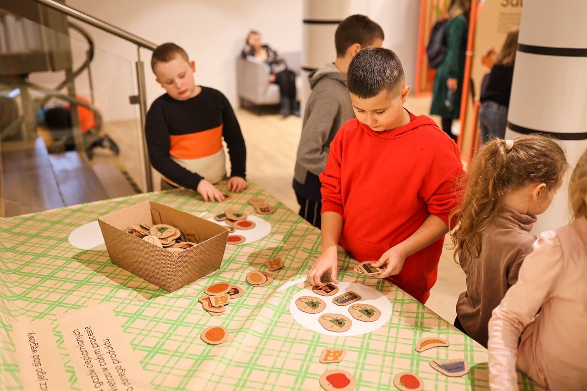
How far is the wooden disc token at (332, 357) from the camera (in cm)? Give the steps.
Endpoints: (320, 356), (344, 356)
True size ≈ 5.1 cm
Size in pixels = 344 - 320 = 24 px
Focal length ≈ 520 px
Depth = focal length × true size / size in pixels = 520 × 5.1 / 24 = 110.5 cm
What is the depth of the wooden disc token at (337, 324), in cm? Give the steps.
Endpoints: (318, 321), (351, 323)
True size ≈ 7.7 cm
Size in pixels = √((351 - 318)² + (323 - 321)²) = 33 px
Depth = focal length × true size / size in pixels = 520 × 7.7 / 33 = 121.3 cm
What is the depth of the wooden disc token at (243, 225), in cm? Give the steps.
Endpoints: (233, 224), (255, 224)
True size ≈ 7.5 cm
Size in pixels = 255 - 233 = 22 px
Depth = focal length × true size / size in pixels = 520 × 7.5 / 22 = 177.3 cm
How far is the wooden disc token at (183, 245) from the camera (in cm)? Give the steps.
Endpoints: (173, 246), (196, 244)
True size ≈ 6.7 cm
Size in pixels = √((196 - 173)² + (246 - 244)²) = 23 px
Depth = focal length × true size / size in pixels = 520 × 6.7 / 23 = 151.5 cm
